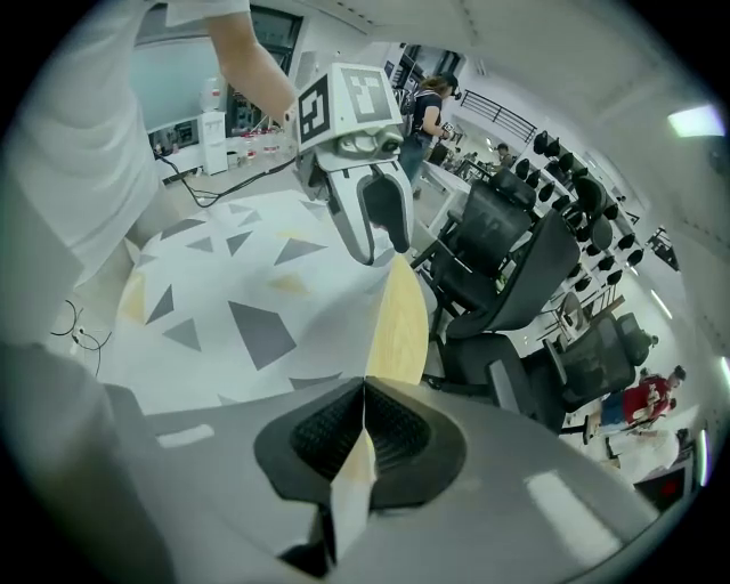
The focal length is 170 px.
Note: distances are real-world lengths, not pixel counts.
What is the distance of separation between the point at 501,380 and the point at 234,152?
3.435m

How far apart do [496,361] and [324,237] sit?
58.7cm

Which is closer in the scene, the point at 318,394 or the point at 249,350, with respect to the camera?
the point at 318,394

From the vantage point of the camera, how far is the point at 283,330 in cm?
22.8

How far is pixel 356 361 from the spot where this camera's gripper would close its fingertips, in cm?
13.3

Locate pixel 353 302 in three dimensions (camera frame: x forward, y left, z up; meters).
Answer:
(0.288, 0.019, -0.018)

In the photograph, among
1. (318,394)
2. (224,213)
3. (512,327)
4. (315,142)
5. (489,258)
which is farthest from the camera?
(489,258)

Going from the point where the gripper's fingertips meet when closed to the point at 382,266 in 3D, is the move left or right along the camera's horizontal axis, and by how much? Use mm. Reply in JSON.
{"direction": "right", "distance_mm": 46}

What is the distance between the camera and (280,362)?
0.665ft

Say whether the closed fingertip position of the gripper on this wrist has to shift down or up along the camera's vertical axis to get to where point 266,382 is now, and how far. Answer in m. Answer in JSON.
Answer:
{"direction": "down", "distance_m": 0.059}

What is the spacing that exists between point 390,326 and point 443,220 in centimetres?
142.3

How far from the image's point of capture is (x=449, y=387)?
1.840 ft

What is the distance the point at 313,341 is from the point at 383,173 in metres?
0.227

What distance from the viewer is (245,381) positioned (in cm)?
17.5

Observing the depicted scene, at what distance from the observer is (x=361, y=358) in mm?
236

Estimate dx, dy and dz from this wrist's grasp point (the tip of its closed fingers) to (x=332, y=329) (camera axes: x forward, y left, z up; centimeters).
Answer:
(14.4, 4.0, -0.2)

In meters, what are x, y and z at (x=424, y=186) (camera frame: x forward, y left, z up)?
(2.757, -1.102, 1.923)

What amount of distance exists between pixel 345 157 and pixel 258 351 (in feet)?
0.803

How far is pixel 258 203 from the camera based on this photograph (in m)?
0.382

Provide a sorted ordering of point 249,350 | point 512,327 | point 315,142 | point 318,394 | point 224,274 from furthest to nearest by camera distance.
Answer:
point 512,327 > point 224,274 > point 249,350 > point 315,142 > point 318,394

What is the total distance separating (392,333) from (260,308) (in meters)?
0.210

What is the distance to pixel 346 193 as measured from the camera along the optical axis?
0.455ft

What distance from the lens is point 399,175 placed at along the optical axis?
0.170 m

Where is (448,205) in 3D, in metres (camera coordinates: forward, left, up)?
(1.232, -0.685, 0.700)

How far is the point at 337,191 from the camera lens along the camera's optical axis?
0.440ft

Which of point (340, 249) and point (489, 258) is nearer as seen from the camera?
point (340, 249)

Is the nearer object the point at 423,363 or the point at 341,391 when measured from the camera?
the point at 341,391
